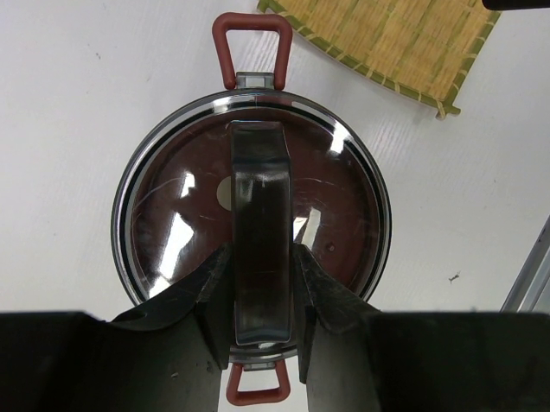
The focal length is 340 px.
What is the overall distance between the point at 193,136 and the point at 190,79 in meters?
0.20

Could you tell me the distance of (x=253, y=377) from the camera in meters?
0.38

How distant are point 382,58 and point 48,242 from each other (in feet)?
1.25

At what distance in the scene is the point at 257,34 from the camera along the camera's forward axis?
0.33m

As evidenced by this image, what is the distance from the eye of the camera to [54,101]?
324 millimetres

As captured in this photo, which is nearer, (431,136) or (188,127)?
(188,127)

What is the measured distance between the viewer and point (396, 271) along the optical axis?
1.217 ft

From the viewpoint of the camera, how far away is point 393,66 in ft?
1.08

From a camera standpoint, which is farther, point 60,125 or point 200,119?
point 60,125

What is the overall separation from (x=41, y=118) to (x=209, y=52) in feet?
0.57

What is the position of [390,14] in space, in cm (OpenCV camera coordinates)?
(11.2, -18.6, 32.7)

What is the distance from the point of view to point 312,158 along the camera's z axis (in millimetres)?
168

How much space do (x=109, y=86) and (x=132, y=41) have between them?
48 millimetres

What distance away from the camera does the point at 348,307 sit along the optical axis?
0.08 m

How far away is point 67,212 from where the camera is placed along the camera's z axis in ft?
1.12

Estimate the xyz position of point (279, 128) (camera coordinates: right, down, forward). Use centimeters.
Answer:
(0.2, -3.5, 15.5)

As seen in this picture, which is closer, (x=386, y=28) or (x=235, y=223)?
(x=235, y=223)

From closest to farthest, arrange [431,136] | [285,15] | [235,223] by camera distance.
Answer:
[235,223] → [285,15] → [431,136]

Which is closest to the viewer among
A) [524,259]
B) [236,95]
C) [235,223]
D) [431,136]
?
[235,223]

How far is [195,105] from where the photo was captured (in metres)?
0.16

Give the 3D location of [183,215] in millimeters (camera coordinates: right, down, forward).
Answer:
(-46, 5, 170)
